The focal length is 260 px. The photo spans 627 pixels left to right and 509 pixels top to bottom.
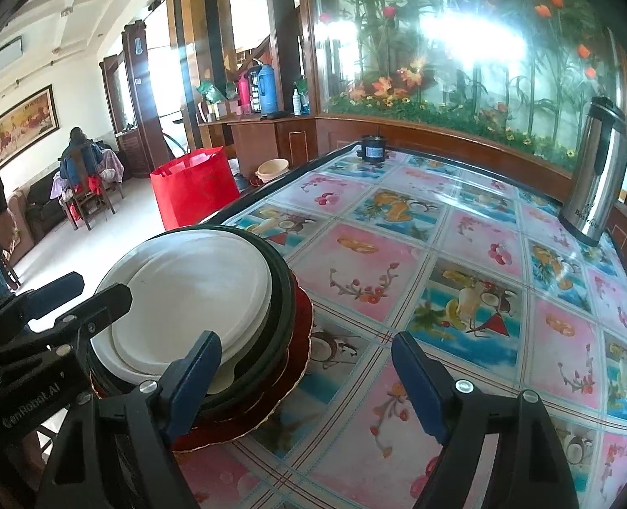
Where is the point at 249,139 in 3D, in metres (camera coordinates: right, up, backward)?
(-0.418, 0.760, -1.545)

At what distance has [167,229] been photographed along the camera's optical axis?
708 millimetres

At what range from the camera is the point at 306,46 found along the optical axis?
113.5 centimetres

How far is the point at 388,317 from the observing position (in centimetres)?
23.5

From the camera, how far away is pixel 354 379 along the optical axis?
18.8 centimetres

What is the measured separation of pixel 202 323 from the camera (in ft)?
0.602

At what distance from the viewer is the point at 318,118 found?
137.0 centimetres

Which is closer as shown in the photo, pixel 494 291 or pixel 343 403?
pixel 343 403

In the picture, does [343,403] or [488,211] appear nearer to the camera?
[343,403]

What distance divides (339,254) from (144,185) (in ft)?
12.242

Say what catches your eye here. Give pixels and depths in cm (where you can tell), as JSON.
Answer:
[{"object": "table", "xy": [454, 274], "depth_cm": 27.2}, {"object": "white plates", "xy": [192, 304], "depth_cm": 19.5}, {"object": "steel thermos", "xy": [597, 169]}, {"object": "red plate", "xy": [295, 350], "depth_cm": 15.9}, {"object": "small dark jar", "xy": [373, 146], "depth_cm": 55.7}]

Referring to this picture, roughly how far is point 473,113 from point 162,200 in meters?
1.380

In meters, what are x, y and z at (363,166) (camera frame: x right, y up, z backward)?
(0.115, 0.199, -0.553)

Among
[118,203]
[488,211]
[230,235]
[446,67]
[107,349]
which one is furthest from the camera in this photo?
[118,203]

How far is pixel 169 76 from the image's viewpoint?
268.2cm

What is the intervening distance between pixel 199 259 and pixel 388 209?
0.978 feet

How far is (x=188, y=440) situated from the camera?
10.9cm

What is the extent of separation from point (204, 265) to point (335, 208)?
250 mm
